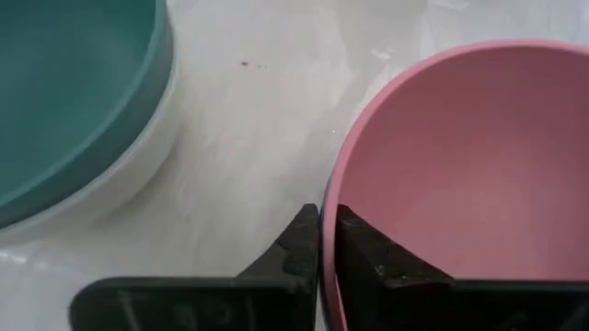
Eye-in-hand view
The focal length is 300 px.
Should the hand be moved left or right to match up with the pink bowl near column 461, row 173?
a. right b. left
a.
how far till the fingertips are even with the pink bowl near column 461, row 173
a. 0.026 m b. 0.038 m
b.
